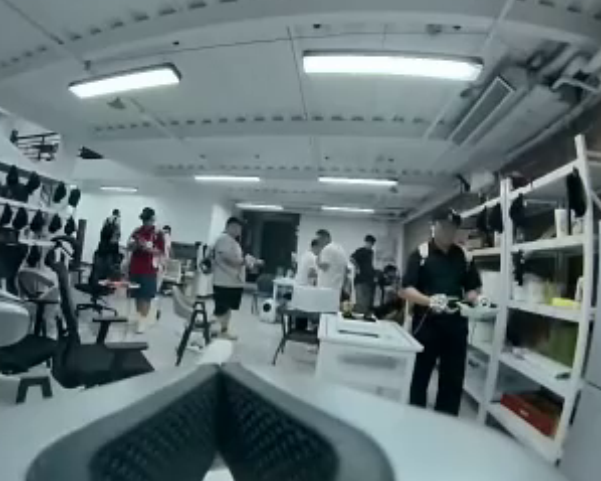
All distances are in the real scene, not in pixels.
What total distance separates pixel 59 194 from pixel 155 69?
2.273 m

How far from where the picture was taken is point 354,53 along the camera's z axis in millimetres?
1795

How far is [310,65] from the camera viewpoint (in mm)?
1904

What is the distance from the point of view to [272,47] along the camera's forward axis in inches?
87.89

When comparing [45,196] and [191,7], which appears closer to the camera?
[191,7]

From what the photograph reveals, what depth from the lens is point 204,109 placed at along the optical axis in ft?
10.997

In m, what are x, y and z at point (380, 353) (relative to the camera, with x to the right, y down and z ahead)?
(0.473, 0.641, 1.730)

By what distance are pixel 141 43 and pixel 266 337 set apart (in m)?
3.991

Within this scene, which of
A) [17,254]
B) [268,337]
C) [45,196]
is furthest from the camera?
[268,337]

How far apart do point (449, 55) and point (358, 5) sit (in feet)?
2.183

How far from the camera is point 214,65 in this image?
2.460 meters

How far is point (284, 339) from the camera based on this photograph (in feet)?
11.253

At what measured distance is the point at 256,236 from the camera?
5569 millimetres

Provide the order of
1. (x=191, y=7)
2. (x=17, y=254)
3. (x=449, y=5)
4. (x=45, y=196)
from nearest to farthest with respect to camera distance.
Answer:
(x=449, y=5) < (x=191, y=7) < (x=17, y=254) < (x=45, y=196)

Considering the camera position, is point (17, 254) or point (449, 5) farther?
point (17, 254)

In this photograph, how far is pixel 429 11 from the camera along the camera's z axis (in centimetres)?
153.6

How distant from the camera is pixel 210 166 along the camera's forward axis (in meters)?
4.850

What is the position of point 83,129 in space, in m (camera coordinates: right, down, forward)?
(-3.233, -1.691, 3.619)

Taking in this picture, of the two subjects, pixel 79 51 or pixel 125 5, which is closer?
pixel 125 5

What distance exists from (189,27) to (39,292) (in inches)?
124.18

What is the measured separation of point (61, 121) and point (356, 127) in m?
4.159

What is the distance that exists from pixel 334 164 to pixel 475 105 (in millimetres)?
2575

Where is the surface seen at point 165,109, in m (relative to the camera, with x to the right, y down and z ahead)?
(-1.637, -1.656, 3.315)
